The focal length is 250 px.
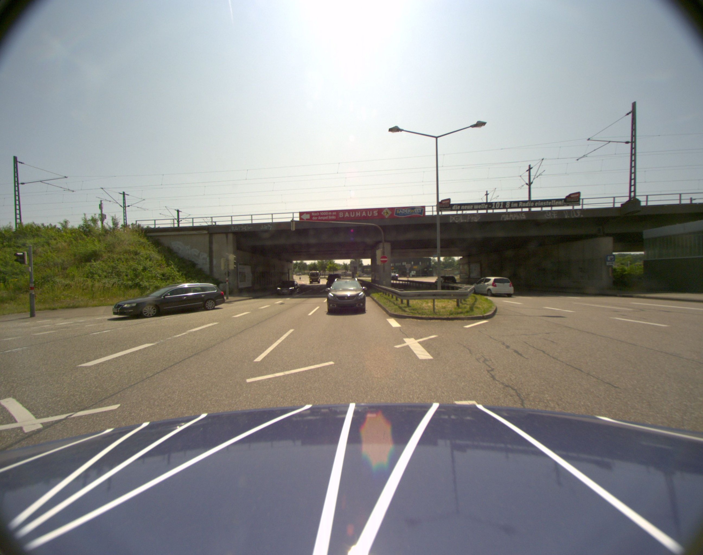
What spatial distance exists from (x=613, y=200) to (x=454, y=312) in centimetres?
2339

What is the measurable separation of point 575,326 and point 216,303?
16377 mm

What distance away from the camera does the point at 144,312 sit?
11.1 m

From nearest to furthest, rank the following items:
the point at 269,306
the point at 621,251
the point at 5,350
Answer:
the point at 5,350 → the point at 269,306 → the point at 621,251

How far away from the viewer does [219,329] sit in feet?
27.8

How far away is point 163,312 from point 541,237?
31.1 metres

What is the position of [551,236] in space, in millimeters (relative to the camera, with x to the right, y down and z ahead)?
(18953, -4152, 23567)

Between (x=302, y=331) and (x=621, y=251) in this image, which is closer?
(x=302, y=331)

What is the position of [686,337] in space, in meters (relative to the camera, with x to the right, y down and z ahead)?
(8.74, 1.49, 6.46)

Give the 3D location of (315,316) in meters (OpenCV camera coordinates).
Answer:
(-1.60, 1.59, 10.68)

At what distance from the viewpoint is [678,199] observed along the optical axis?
807 inches

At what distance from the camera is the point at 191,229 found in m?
25.0

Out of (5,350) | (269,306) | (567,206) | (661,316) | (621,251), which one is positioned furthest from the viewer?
(621,251)

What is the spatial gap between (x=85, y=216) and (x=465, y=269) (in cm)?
5371

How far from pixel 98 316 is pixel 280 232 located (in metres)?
16.3

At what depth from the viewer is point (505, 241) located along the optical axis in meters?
26.7

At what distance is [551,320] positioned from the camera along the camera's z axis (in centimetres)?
917

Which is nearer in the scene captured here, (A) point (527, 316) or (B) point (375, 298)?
(A) point (527, 316)

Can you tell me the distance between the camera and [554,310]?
38.2 feet

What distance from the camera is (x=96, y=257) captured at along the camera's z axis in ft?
68.0

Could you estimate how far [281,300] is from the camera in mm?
19911

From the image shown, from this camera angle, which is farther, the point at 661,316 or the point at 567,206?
the point at 567,206

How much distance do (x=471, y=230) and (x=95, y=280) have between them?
31.4 m
